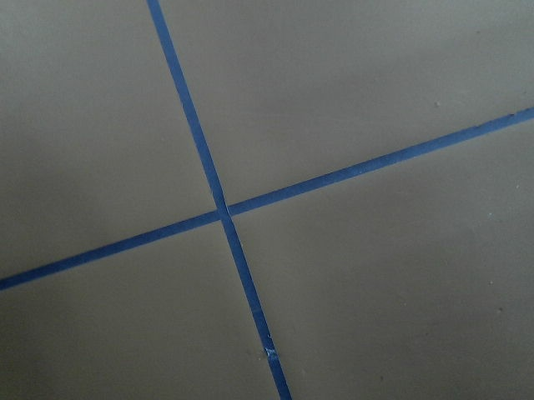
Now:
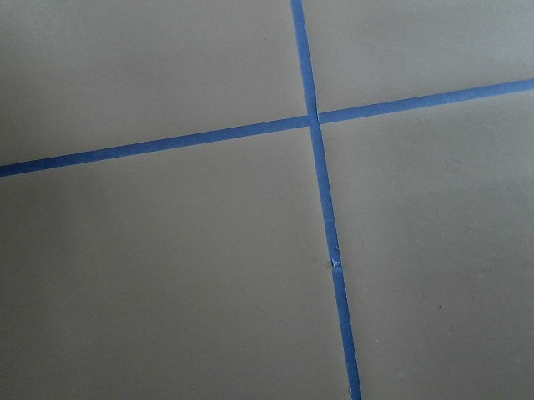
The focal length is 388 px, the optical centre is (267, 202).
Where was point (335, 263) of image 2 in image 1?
[270, 352]
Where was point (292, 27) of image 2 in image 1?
[186, 124]
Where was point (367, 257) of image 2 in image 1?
[301, 341]
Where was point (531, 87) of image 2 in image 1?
[438, 146]
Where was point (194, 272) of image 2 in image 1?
[131, 382]
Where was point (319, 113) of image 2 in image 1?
[229, 206]
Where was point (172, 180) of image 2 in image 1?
[92, 295]
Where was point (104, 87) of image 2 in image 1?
[9, 213]
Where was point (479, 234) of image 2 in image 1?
[408, 301]
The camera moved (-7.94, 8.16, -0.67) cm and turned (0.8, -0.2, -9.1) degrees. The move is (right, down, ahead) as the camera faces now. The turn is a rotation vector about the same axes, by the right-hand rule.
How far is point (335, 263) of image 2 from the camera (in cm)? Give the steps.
Same point in image 1: (270, 352)
Lens distortion: small
With the camera's turn undone = (270, 352) rotated by (-0.8, 0.2, 9.1) degrees = (247, 357)
Disparity in y = 357 - 263 = 94 px
Pixels from centre = 357 - 202 = 155 px
Depth = (focal length × move down - pixels from centre × move ahead) / disparity = (388 × 8.16 - 155 × (-0.67)) / 94 = (3166.08 - (-103.85)) / 94 = 3269.93 / 94 = 34.8 cm
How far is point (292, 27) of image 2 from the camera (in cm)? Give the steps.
Same point in image 1: (186, 124)
Lens distortion: small
With the camera's turn undone = (186, 124) rotated by (-0.8, 0.2, 9.1) degrees = (201, 118)
Disparity in x = 201 - 292 = -91 px
Pixels from centre = 201 - 267 = -66 px
Depth = (focal length × move right - pixels from centre × move ahead) / disparity = (388 × (-7.94) - (-66) × (-0.67)) / (-91) = (-3080.72 - 44.22) / (-91) = -3124.94 / (-91) = 34.3 cm
